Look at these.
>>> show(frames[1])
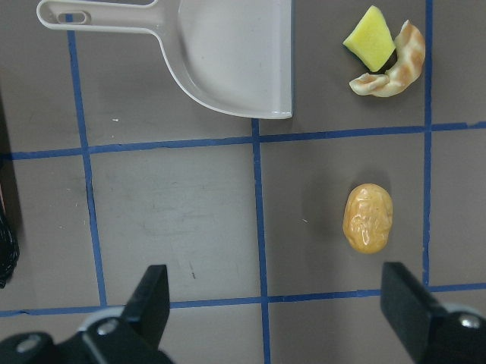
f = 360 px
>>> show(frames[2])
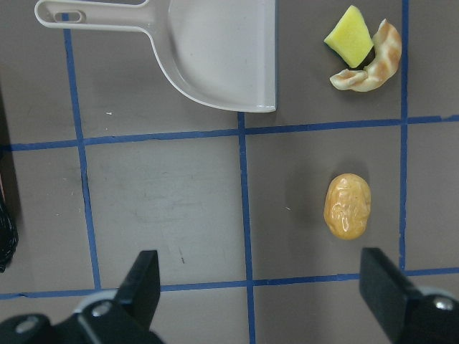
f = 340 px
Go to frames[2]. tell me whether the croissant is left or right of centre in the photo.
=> Right.
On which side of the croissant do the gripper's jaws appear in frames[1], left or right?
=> Left.
